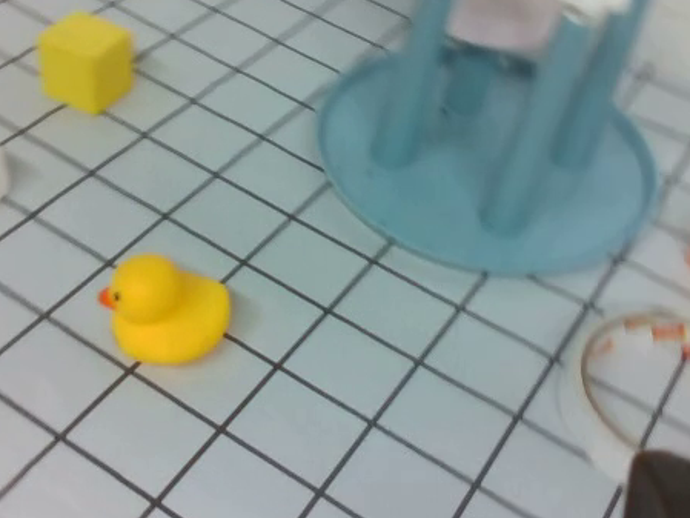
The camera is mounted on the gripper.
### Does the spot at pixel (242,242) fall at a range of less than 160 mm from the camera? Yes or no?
no

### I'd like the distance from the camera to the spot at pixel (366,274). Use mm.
roughly 387 mm

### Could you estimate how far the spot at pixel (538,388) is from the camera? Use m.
roughly 0.359 m

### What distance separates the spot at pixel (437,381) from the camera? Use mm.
roughly 355 mm

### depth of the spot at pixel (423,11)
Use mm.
roughly 379 mm

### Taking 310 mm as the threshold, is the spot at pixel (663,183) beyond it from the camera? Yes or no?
yes

